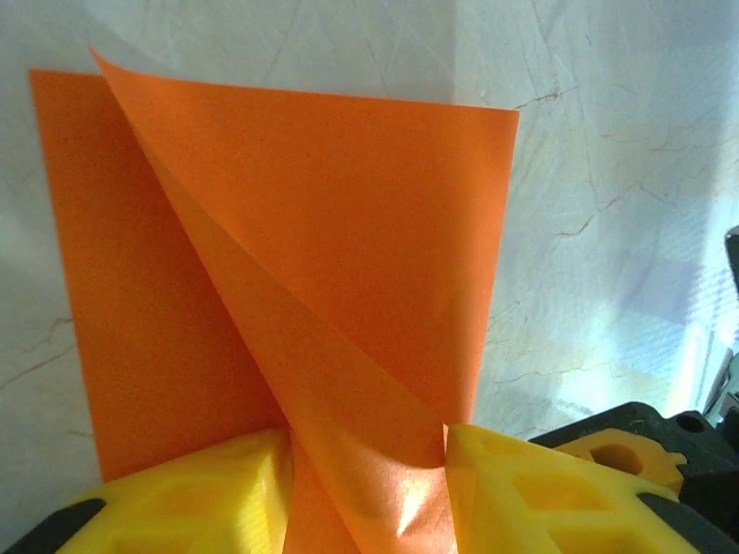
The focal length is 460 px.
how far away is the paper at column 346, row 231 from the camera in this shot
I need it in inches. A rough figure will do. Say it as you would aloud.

Four inches

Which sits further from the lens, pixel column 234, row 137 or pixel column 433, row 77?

Pixel column 433, row 77

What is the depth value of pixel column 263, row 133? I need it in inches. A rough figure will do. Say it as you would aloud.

Three inches

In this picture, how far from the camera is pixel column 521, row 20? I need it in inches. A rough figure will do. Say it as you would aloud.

Four inches

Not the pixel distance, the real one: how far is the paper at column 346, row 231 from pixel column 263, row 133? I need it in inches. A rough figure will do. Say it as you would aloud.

One inch

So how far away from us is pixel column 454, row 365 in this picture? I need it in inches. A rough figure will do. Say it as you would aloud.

Five inches

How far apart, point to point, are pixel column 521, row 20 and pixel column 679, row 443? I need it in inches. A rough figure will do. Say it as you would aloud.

Five inches

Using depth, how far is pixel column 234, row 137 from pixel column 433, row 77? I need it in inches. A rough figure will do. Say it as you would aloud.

Two inches

